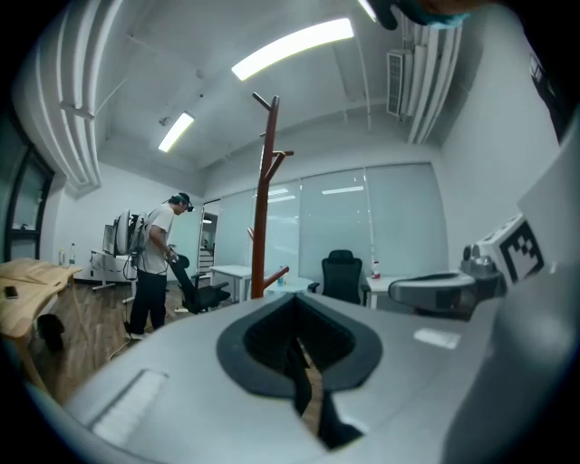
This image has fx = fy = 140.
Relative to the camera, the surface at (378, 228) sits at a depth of 1.7 meters.
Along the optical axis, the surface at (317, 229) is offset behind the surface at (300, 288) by 0.7 meters.
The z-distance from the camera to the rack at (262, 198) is 0.4 meters.
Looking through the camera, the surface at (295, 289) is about 1.4 meters away.
